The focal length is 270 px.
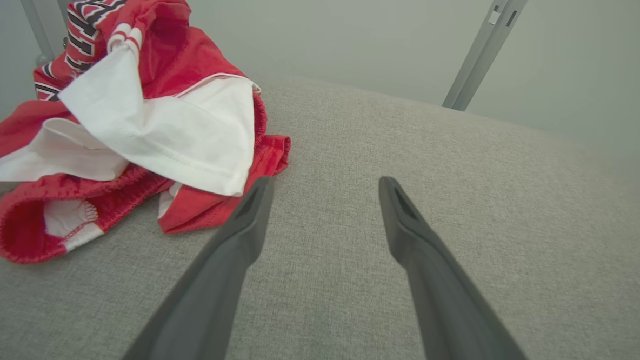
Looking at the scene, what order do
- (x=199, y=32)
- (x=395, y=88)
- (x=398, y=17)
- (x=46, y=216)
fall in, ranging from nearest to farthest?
(x=46, y=216), (x=199, y=32), (x=398, y=17), (x=395, y=88)

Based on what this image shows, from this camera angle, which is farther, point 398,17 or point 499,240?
point 398,17

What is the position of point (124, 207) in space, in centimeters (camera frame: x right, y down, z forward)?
(-13.3, 1.9, 17.4)

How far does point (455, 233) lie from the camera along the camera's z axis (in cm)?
21.4

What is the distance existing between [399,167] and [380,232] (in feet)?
0.28

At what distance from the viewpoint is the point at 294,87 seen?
1.213 feet

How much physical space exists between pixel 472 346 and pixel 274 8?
0.70 metres

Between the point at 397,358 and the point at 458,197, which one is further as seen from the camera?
the point at 458,197

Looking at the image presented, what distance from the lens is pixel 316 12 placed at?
583 millimetres

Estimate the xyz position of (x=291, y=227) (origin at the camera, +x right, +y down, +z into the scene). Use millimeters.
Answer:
(-21, 35, 196)

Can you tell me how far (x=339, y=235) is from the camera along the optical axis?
7.76 inches

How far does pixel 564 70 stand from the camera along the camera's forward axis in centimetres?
62.9

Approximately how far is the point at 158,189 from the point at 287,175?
99mm

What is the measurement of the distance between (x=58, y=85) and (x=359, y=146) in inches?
11.20

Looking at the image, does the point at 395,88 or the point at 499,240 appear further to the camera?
the point at 395,88

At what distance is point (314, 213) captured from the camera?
207mm

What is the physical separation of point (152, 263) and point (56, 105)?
14.7cm

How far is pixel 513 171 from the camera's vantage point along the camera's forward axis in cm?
29.1

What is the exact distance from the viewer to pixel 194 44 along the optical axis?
0.758 feet

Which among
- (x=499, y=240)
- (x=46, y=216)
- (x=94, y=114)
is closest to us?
(x=94, y=114)

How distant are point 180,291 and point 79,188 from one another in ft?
0.51

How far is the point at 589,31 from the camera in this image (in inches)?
22.21

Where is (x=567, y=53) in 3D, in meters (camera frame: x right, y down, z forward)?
(0.606, -0.309, 0.602)
